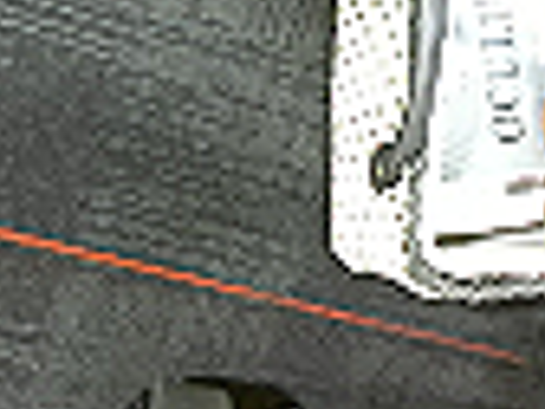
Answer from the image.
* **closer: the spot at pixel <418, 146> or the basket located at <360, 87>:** The spot at pixel <418, 146>
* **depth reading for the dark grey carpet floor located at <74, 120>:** 446 millimeters
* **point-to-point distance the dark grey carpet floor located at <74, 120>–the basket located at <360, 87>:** 207 millimeters
